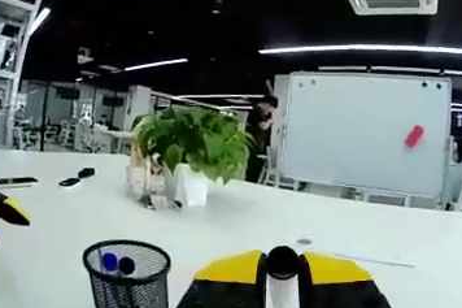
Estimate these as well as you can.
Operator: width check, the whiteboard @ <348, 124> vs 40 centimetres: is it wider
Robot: Yep
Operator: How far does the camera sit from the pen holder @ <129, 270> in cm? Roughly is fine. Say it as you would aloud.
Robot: Eighteen centimetres
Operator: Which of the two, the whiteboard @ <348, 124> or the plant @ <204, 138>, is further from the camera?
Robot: The whiteboard
